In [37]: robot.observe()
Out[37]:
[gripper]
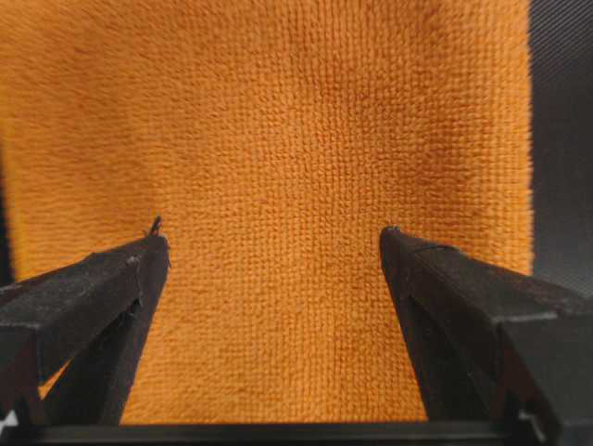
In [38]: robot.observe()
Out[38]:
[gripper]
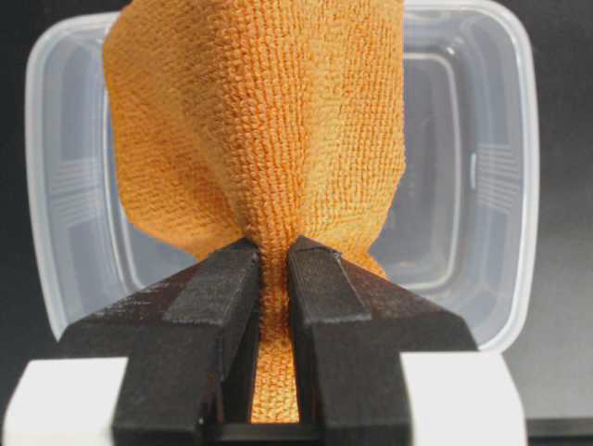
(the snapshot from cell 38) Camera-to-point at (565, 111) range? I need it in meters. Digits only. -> 0.285
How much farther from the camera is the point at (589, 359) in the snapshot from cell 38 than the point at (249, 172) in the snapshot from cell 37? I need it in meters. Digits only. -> 0.137
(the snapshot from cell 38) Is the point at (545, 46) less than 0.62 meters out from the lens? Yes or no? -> yes
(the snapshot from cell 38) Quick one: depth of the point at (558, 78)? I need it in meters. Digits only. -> 0.284
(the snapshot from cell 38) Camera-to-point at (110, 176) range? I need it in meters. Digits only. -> 0.289
